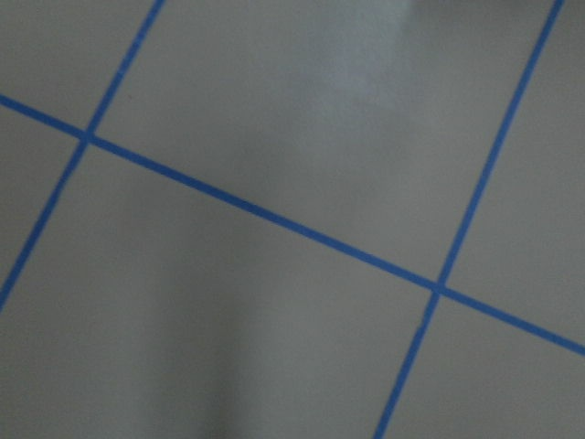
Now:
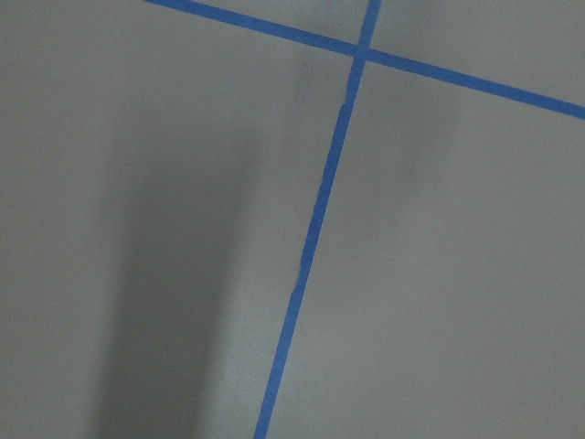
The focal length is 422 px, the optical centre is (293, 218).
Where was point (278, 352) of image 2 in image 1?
out of view
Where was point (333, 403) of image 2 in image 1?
out of view
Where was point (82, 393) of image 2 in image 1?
out of view
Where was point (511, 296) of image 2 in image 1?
out of view
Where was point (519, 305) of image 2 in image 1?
out of view
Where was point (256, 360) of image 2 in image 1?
out of view
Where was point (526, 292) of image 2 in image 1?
out of view
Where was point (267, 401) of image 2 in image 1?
out of view
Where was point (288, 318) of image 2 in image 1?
out of view
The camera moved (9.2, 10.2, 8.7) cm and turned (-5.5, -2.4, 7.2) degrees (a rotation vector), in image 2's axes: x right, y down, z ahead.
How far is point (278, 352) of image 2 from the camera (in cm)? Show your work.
In image 1: out of view, so can't triangulate
Estimated depth ~ 35.3 cm
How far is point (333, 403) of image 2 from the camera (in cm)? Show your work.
In image 1: out of view, so can't triangulate
Estimated depth ~ 35.5 cm
